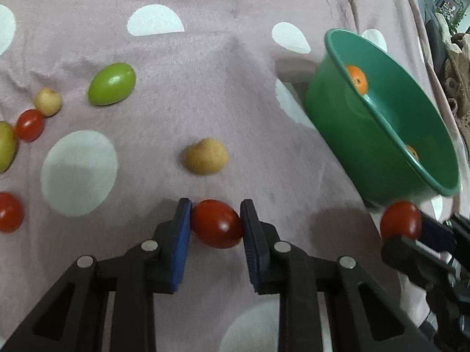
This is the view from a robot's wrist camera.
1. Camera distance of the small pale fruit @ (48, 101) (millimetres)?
143 millimetres
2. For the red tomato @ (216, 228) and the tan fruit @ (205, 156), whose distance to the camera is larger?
The tan fruit
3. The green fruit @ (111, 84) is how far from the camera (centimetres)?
15.6 centimetres
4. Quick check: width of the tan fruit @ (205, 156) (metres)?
0.032 metres
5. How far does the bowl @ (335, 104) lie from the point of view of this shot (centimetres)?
13.6 centimetres
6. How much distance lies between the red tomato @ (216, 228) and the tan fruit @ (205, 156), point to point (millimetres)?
50 millimetres
